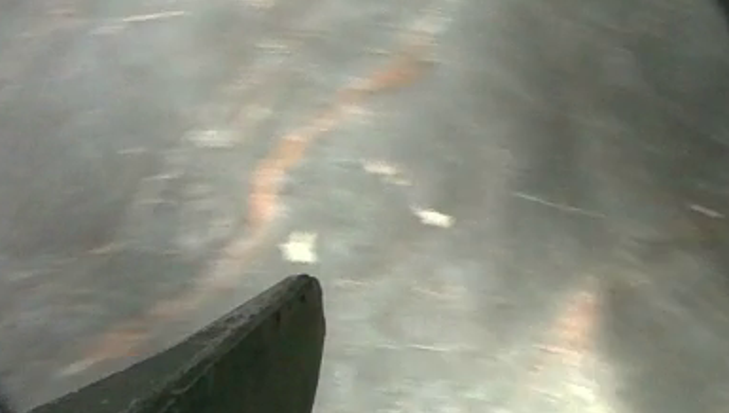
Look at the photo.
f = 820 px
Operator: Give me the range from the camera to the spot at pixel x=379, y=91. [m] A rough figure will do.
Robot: 0.27
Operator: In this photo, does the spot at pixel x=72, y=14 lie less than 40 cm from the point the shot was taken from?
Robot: Yes.
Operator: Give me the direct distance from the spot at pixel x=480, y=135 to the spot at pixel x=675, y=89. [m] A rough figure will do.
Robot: 0.06
